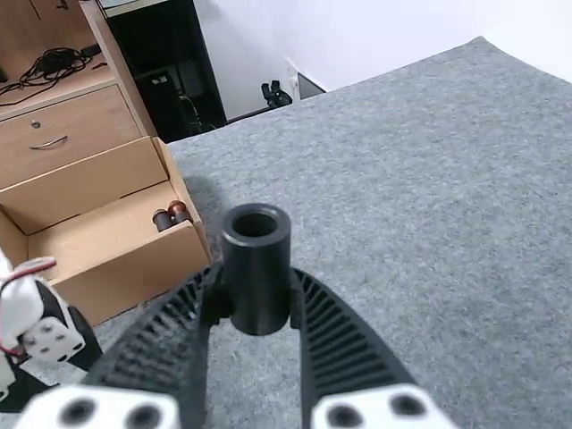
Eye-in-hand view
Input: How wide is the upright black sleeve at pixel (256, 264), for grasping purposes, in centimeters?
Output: The breadth of the upright black sleeve at pixel (256, 264) is about 2.0 centimeters.
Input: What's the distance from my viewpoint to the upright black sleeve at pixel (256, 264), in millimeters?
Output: The depth of the upright black sleeve at pixel (256, 264) is 114 millimeters.
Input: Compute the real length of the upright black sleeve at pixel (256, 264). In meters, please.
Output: Measured along its longest side, the upright black sleeve at pixel (256, 264) is about 0.043 meters.
